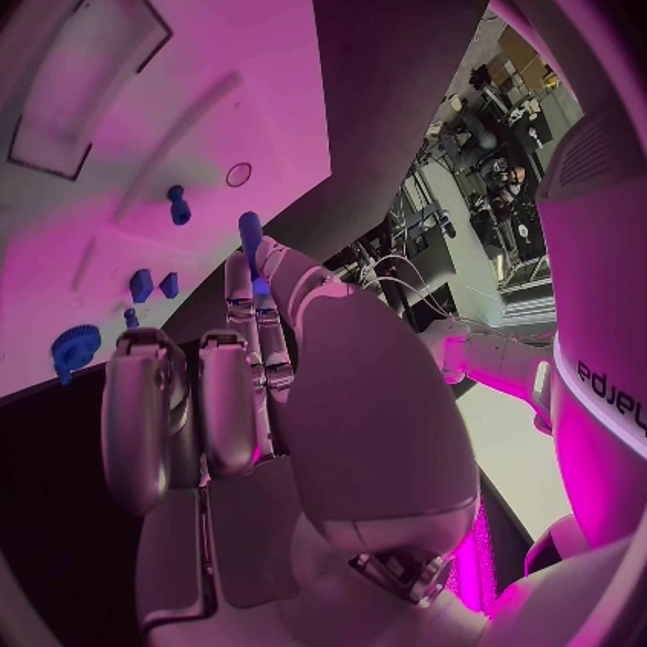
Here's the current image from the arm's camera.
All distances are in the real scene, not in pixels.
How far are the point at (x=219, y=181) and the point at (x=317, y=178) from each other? 12.9 cm
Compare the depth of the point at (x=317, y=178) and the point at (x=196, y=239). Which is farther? The point at (x=317, y=178)
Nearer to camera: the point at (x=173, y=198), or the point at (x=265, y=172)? The point at (x=173, y=198)
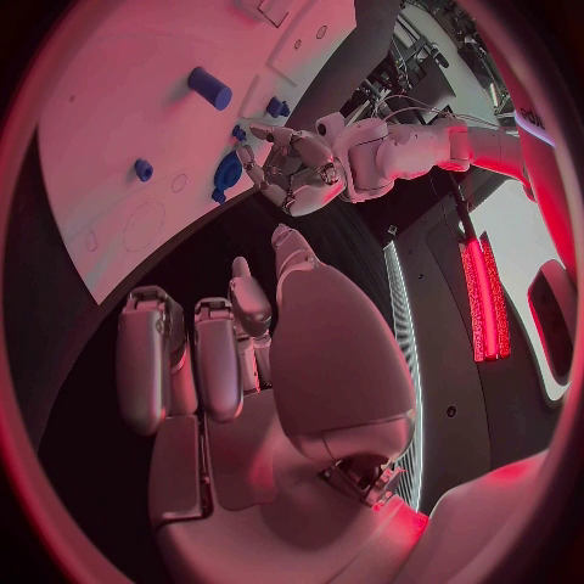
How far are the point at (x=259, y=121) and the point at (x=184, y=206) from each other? 16.2 cm
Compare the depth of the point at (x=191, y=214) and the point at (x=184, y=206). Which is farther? The point at (x=191, y=214)
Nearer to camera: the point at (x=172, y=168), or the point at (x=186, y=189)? The point at (x=172, y=168)
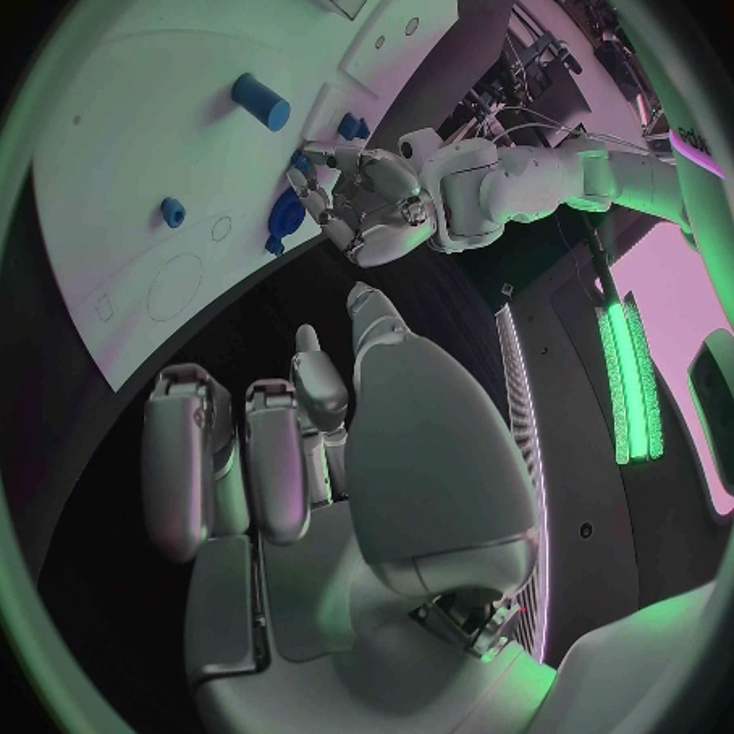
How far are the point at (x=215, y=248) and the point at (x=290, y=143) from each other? 11.1 cm
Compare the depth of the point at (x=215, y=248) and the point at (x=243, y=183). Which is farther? The point at (x=215, y=248)
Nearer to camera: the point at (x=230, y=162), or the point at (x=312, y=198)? The point at (x=230, y=162)
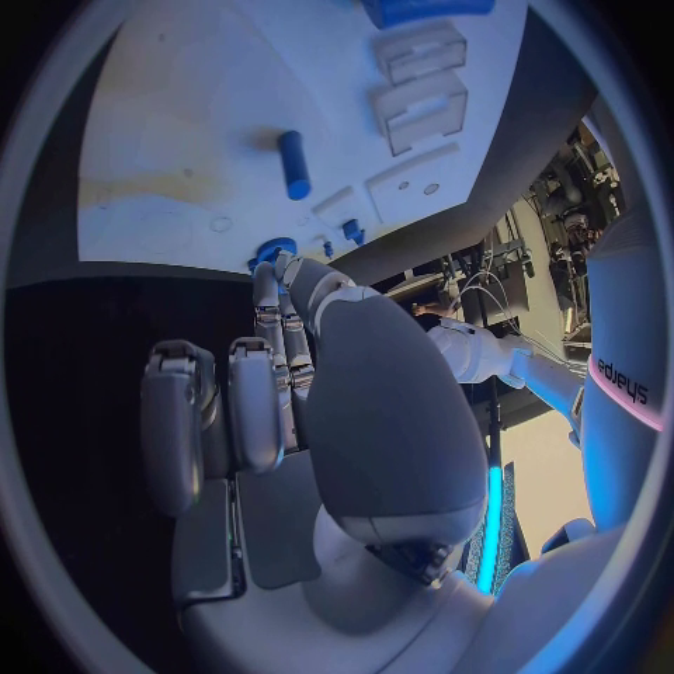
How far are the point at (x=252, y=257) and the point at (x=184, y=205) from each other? 14.0 cm
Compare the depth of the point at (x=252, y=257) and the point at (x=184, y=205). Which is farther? The point at (x=252, y=257)
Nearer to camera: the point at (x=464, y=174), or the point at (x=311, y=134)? The point at (x=311, y=134)
